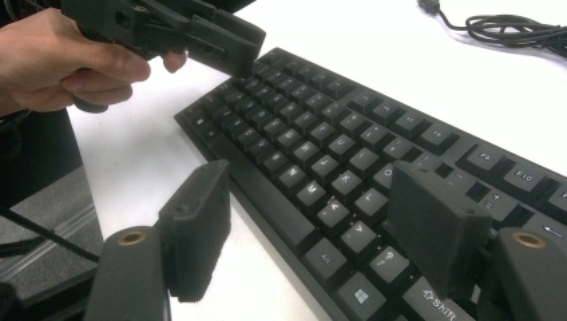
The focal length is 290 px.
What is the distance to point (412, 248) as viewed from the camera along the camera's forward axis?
84 millimetres

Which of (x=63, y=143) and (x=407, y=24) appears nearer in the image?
(x=407, y=24)

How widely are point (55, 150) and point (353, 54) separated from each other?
1.337 meters

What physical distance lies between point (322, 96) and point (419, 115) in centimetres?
7.1

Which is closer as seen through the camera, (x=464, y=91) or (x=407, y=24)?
(x=464, y=91)

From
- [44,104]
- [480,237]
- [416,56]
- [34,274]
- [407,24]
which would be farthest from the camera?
[34,274]

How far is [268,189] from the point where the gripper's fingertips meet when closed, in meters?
0.075

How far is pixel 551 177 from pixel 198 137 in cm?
22.8

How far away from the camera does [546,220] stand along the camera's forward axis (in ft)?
0.415

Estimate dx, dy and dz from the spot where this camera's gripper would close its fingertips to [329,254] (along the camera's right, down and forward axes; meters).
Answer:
(0.014, 0.041, 0.033)

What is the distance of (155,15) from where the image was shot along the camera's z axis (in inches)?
6.51

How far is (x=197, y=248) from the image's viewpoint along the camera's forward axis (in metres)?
0.070

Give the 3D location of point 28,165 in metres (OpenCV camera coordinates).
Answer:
(-1.026, 0.019, 1.164)

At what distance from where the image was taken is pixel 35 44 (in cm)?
17.7

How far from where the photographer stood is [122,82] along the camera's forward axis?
216 millimetres

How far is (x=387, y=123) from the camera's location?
0.191m

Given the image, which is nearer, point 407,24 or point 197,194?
point 197,194

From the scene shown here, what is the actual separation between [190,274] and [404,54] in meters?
0.272

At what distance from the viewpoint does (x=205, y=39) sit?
16.6 cm

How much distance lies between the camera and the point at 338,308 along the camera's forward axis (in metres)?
0.131

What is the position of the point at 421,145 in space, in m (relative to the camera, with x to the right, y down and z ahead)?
(0.084, -0.009, 0.175)

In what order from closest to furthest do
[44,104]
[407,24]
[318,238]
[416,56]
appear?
[318,238] → [44,104] → [416,56] → [407,24]

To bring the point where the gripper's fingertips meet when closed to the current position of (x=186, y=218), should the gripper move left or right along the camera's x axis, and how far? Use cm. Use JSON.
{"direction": "left", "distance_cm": 3.1}

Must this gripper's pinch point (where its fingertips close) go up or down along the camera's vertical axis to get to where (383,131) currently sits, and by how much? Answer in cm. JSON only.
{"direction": "up", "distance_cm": 2.5}

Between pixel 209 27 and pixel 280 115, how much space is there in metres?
0.085

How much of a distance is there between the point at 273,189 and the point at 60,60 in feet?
0.508

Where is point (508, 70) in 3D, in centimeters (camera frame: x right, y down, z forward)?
(17.4, -6.9, 22.2)
